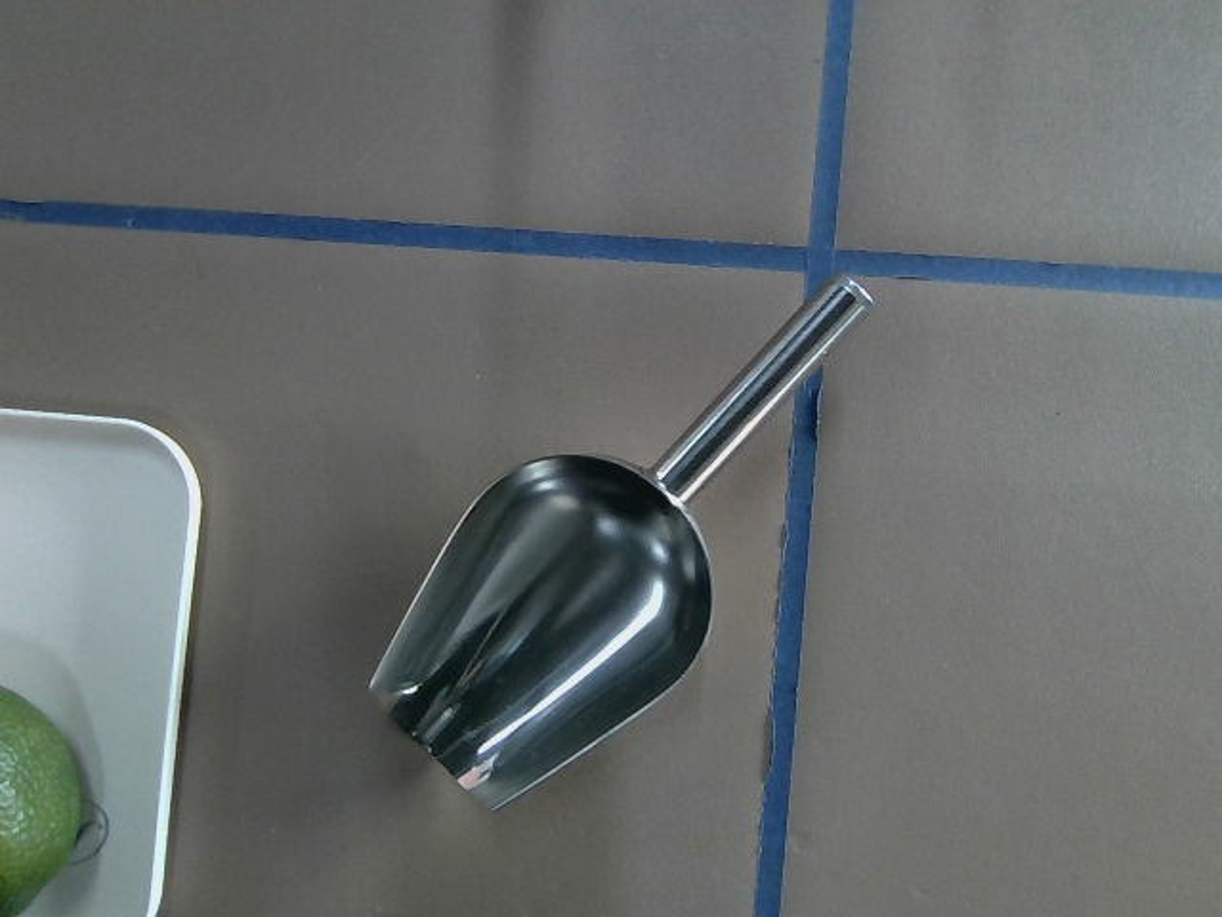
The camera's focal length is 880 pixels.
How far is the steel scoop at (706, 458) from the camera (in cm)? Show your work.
Real size ≈ 23.5 cm
Opposite edges: (422, 744), (867, 298)
Size in pixels = √((867 - 422)² + (744 - 298)²) = 630 px
Depth = focal length · real size / size in pixels = 880 · 23.5 / 630 = 32.8 cm
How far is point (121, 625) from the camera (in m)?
0.37
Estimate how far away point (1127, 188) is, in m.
0.35
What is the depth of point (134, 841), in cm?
36.4
